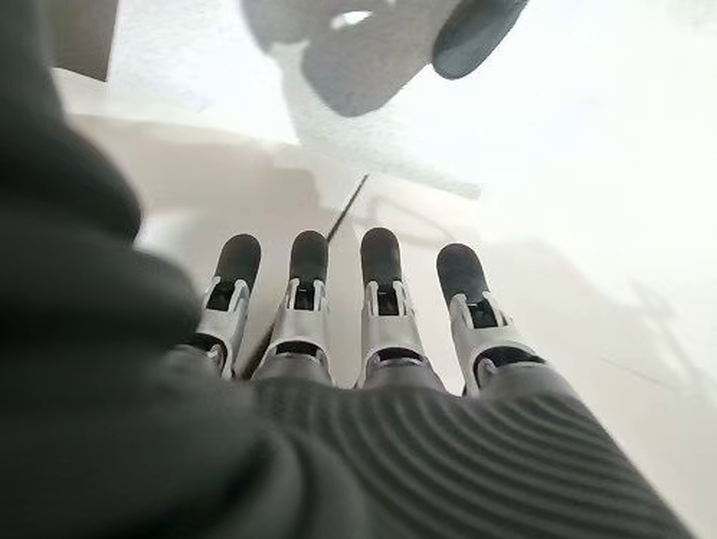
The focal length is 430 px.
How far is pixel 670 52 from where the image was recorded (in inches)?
18.25

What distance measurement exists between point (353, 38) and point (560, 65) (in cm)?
22.6

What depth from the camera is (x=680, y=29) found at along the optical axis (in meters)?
0.454

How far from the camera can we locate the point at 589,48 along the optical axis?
0.473m

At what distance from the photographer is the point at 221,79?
1.667 ft

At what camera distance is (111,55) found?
48.9 centimetres

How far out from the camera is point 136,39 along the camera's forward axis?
1.636ft

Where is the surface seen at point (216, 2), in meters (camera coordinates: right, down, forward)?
(-0.168, -0.318, 0.482)

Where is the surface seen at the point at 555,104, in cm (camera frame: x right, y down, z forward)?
(21.5, -18.3, 49.7)

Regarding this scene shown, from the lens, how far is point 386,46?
1.567ft

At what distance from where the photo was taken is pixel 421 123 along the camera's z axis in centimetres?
51.2

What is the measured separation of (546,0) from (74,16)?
543 mm

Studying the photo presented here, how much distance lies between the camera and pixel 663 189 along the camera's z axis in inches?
20.29

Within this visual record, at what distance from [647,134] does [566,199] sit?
0.330 ft

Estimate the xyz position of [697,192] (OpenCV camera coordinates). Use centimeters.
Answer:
(37.0, -8.6, 51.3)

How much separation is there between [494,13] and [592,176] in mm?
215

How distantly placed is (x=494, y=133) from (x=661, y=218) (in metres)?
0.209

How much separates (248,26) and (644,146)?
1.527 feet
